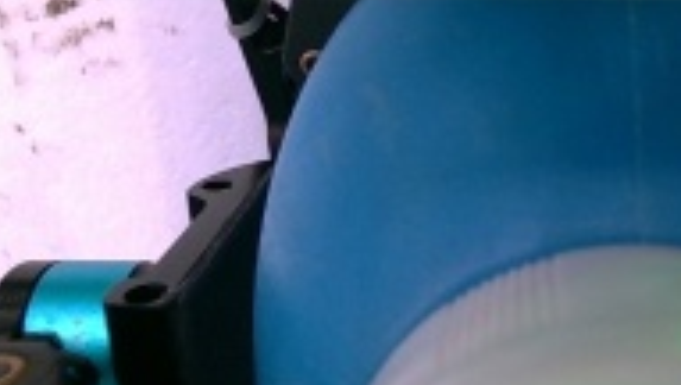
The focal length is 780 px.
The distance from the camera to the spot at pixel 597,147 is 0.078 meters.
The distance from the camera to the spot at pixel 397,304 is 0.082 meters.
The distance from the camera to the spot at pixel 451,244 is 0.081 meters.
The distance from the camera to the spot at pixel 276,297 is 0.094 meters.
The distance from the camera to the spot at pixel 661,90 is 0.077 meters.
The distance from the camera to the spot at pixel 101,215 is 0.280 meters.
